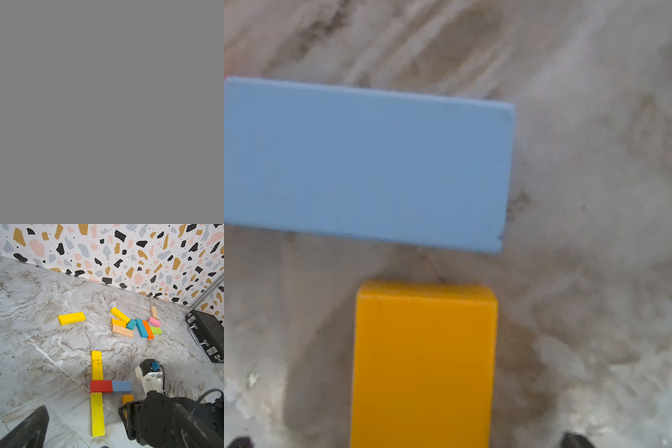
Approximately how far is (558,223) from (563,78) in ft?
0.10

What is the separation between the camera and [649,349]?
10.9 cm

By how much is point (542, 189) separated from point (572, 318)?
2.9 centimetres

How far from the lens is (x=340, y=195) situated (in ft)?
0.29

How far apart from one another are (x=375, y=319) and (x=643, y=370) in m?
0.06

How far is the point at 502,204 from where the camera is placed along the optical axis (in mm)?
89

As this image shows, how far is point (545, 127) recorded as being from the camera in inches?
4.06

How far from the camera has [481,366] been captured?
0.09 metres

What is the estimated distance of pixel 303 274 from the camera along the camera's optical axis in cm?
10.5

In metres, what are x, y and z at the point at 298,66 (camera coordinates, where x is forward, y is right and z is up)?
(0.100, -0.035, 0.034)

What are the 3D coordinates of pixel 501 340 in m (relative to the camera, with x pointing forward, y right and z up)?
(0.108, 0.012, -0.026)

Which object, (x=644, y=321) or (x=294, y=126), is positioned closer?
(x=294, y=126)

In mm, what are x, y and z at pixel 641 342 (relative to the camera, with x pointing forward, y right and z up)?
(109, 44, -26)

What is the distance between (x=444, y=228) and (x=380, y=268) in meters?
0.02

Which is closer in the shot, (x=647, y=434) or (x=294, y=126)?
(x=294, y=126)

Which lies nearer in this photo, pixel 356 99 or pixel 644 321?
pixel 356 99

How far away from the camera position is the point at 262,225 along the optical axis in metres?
0.09

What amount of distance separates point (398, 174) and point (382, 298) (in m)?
0.02

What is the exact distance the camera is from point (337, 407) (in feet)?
0.35

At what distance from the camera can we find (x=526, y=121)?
0.337ft
